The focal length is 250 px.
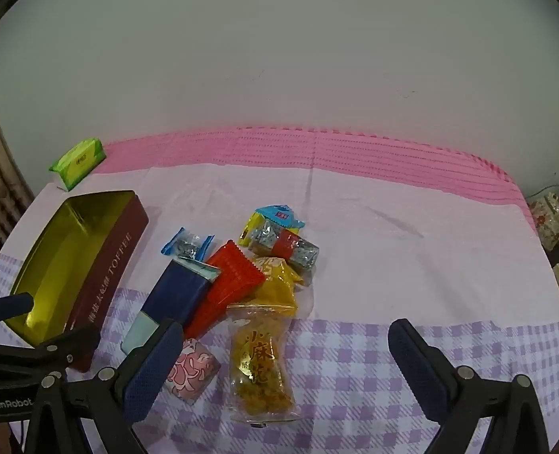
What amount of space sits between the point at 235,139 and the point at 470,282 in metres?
0.463

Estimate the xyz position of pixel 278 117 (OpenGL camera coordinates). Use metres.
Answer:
(-0.004, 0.228, -0.473)

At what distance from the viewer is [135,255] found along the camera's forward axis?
27.0cm

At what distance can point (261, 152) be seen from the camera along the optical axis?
1.391 ft

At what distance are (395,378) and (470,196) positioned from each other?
363 millimetres

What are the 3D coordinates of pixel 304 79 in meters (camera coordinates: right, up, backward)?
(0.045, 0.287, -0.409)

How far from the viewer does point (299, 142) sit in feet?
1.461

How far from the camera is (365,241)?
278mm

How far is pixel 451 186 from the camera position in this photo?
364 millimetres

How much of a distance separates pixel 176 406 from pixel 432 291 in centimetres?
28.3

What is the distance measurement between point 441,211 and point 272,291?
0.292 meters

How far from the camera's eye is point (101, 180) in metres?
0.408

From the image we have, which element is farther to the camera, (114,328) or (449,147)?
(449,147)

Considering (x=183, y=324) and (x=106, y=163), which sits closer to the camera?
(x=183, y=324)

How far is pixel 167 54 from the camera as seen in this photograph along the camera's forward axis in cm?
37.9

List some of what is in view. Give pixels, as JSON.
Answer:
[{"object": "clear snack bag", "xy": [259, 361]}]

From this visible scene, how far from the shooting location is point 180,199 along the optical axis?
341mm

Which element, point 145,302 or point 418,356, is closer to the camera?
point 418,356
